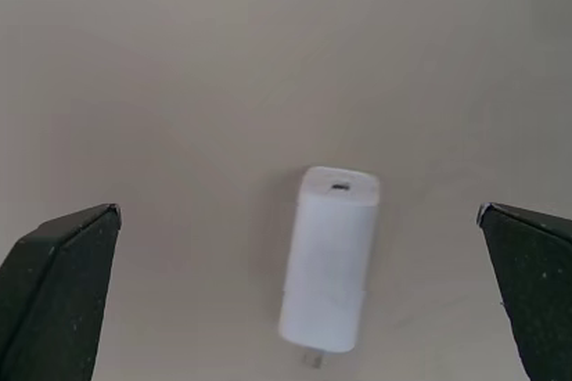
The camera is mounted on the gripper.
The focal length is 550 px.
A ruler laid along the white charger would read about 5 cm.
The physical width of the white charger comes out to 2 cm.
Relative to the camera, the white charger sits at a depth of 14 cm.
